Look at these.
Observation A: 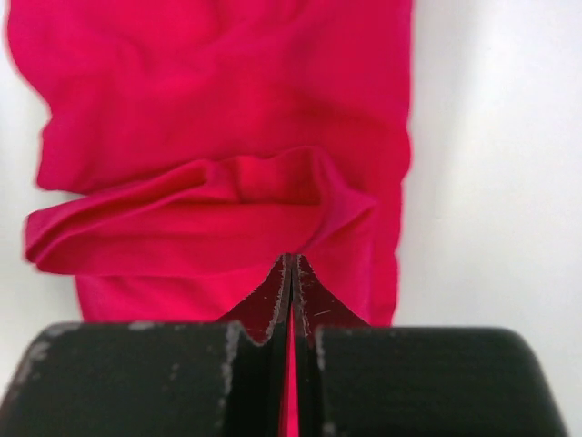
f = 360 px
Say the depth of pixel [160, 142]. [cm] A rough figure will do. 20 cm
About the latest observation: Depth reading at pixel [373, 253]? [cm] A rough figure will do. 19 cm
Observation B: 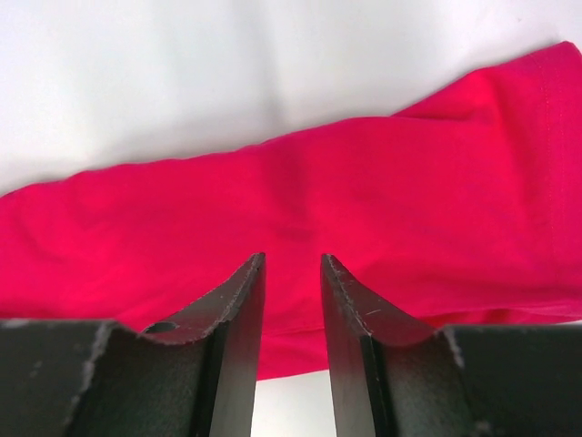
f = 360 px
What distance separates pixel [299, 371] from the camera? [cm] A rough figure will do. 27 cm
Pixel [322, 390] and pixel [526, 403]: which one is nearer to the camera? pixel [526, 403]
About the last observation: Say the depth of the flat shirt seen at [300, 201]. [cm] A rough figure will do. 25 cm
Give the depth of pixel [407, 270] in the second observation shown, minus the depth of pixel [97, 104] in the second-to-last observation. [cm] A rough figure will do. 4 cm
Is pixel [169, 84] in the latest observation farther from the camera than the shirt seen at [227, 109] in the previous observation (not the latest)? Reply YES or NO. YES
